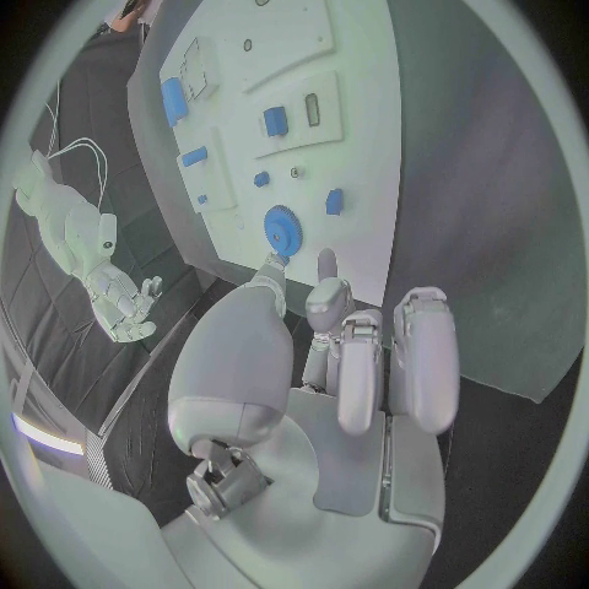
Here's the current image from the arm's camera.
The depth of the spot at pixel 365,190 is 14 cm.
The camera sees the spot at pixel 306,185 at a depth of 17 cm.
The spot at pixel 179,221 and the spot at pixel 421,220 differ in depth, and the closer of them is the spot at pixel 421,220.
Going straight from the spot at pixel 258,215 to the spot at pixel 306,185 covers 10 cm.
